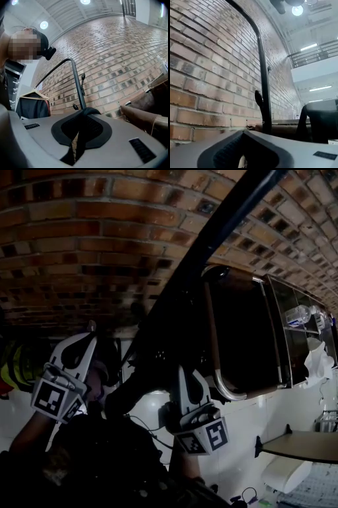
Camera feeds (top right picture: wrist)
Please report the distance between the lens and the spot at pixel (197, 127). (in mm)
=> I'd say 225 mm.
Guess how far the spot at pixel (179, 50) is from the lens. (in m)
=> The depth is 0.231 m.
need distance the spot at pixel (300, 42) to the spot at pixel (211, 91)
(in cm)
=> The distance is about 616.2 cm.
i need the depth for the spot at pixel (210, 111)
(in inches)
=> Close to 11.3 in.
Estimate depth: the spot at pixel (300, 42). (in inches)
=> The camera is 186.4 in from the spot at pixel (300, 42).
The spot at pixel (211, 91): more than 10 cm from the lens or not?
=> yes
